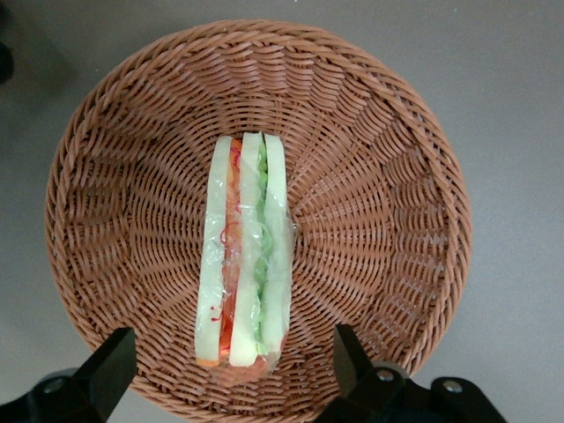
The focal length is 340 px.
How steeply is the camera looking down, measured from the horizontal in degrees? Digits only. 79
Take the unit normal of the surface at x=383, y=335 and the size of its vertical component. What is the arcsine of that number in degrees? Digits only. 24
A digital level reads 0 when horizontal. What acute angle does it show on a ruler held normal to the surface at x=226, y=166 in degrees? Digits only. 43
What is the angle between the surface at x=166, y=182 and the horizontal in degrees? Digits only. 2
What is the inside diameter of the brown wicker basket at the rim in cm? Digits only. 26.9
